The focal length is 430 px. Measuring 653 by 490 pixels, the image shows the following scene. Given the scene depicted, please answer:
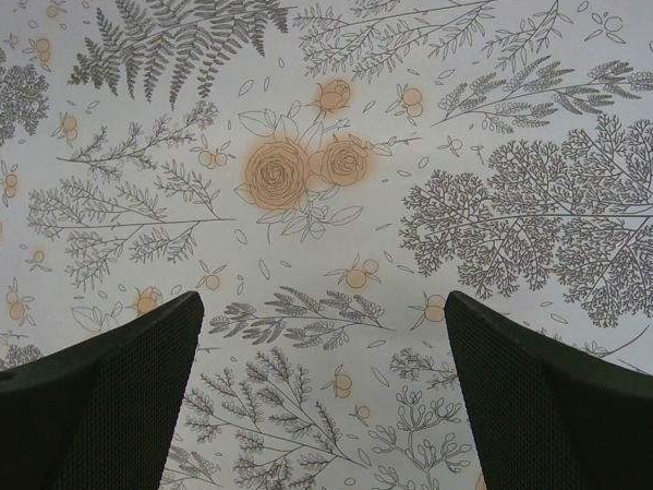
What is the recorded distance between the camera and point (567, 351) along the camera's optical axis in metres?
0.092

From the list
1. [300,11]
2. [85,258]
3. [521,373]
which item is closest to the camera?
[521,373]

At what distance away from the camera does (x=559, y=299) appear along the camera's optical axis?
0.727 ft

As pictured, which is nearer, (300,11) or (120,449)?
(120,449)

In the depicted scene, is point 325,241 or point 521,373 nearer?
point 521,373

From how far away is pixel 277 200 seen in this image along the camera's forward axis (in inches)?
10.04

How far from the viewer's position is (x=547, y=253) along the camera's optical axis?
22.3 cm

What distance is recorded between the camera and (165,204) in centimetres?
27.1

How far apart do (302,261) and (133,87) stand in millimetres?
160

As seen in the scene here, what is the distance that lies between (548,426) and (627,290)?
0.572 feet

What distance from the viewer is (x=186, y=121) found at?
0.268m

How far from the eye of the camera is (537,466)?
0.085 meters

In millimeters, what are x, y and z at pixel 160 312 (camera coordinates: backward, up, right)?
(-121, -19, -47)

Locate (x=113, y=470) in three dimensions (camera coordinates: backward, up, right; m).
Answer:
(-0.089, -0.048, -0.045)

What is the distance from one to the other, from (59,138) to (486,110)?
10.82 inches

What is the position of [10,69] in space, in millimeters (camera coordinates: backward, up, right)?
(-298, 123, -222)

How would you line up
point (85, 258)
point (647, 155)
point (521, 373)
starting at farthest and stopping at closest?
1. point (85, 258)
2. point (647, 155)
3. point (521, 373)

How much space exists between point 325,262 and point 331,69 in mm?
112

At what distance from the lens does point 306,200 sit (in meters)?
0.251

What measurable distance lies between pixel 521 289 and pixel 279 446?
0.542 ft

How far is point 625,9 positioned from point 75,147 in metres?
0.333

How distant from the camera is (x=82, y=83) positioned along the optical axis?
0.936 feet

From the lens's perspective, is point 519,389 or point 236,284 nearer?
point 519,389
